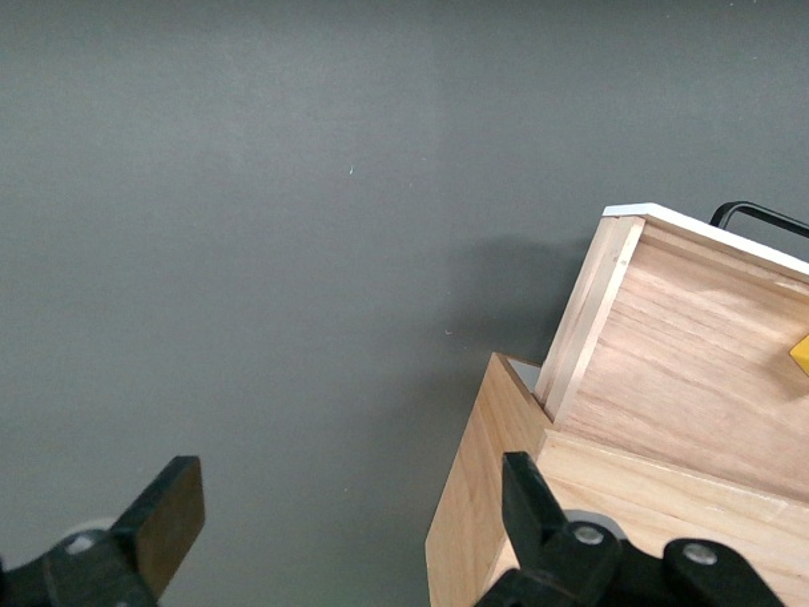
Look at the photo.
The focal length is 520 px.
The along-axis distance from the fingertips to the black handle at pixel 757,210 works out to 0.252 meters.
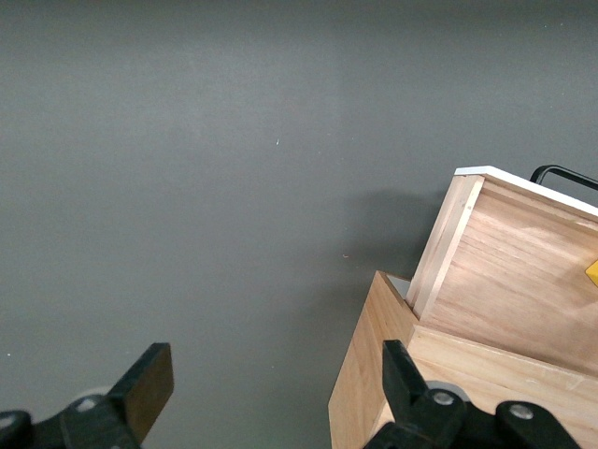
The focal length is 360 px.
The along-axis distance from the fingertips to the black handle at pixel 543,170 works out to 0.251 meters.
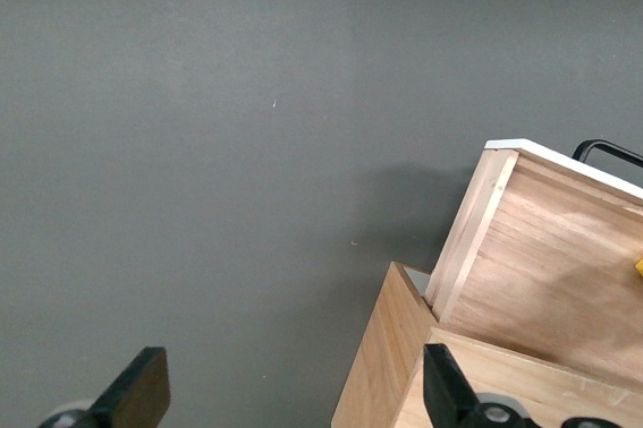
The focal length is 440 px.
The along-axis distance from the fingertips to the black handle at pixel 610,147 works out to 0.254 meters.
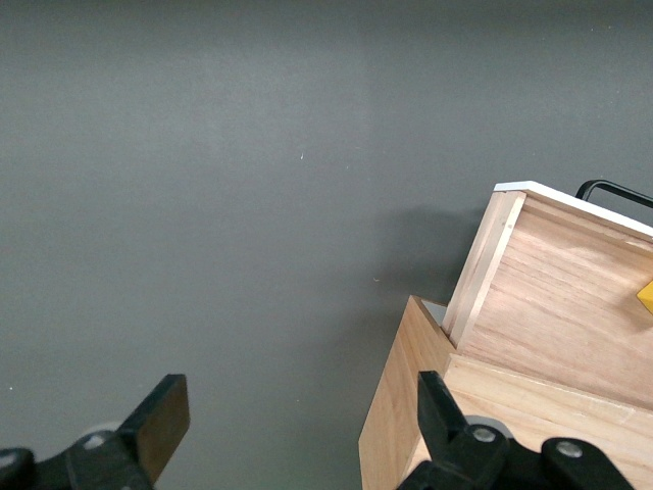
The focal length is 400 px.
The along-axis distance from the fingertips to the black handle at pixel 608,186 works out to 0.249 meters.
